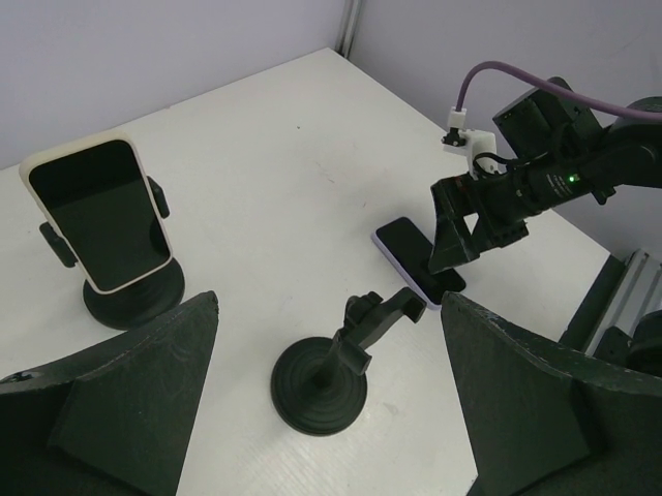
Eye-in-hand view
> Quick one: is the black phone stand at (129, 307) leftward of the tool tip?
Yes.
> What's the depth of the black phone stand at (129, 307) in this frame? Use meters. Answer in a sentence.
From the lens, the black phone stand at (129, 307) is about 0.464 meters away.
